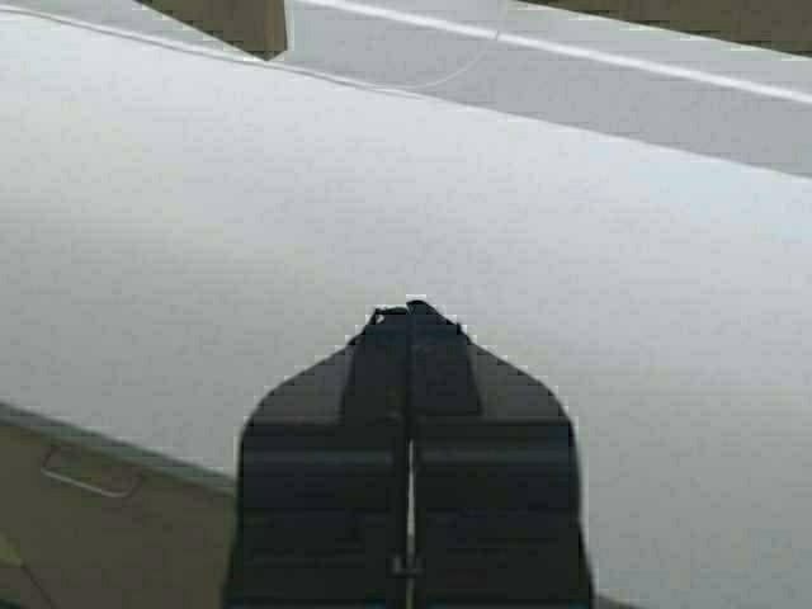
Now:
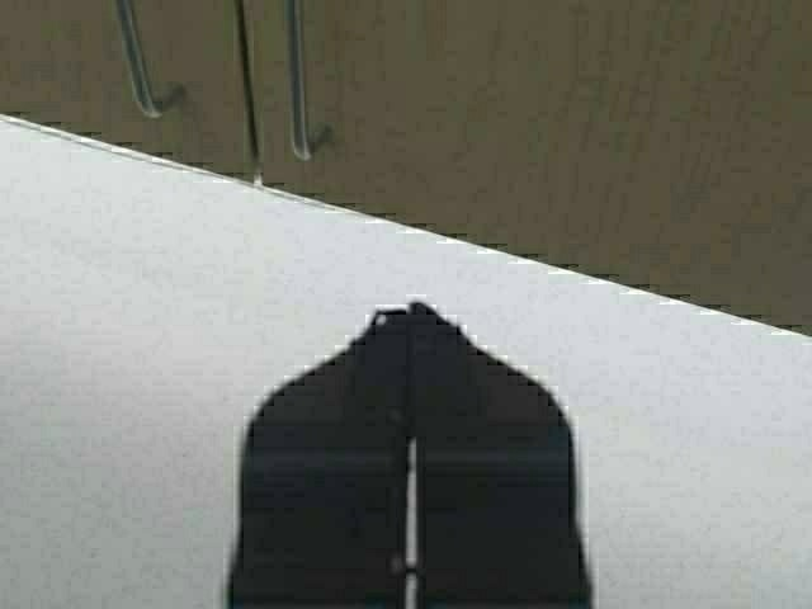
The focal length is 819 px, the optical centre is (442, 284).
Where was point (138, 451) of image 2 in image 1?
[269, 250]
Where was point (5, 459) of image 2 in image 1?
[164, 255]
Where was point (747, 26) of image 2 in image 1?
out of view
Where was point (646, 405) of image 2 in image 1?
[677, 223]
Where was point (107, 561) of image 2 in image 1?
[256, 322]
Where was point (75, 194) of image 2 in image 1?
[188, 75]
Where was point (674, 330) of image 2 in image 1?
[697, 172]
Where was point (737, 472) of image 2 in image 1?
[755, 269]
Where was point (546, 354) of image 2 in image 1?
[592, 188]
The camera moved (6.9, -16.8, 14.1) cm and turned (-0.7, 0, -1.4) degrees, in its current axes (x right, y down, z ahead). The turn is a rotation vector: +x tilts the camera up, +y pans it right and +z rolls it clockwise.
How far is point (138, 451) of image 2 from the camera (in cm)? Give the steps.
In image 1: (269, 250)
Lens distortion: small
Without the rotation = (269, 250) rotated by (0.7, 0, 1.4) degrees = (270, 236)
Shift in y = 236 - 451 = -215 px
Pixels from centre = 236 - 284 = -48 px
Depth = (focal length * move down - pixels from centre * move ahead) / shift = (819 * (-16.8) - (-48) * 14.1) / (-215) = (-13759.2 - (-676.8)) / (-215) = -13082.4 / (-215) = 60.8 cm
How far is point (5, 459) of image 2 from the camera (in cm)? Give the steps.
In image 1: (164, 255)
Lens distortion: small
Without the rotation = (164, 255) rotated by (0.7, 0, 1.4) degrees = (165, 238)
Shift in y = 238 - 459 = -221 px
Pixels from centre = 238 - 284 = -46 px
Depth = (focal length * move down - pixels from centre * move ahead) / shift = (819 * (-16.8) - (-46) * 14.1) / (-221) = (-13759.2 - (-648.6)) / (-221) = -13110.6 / (-221) = 59.3 cm
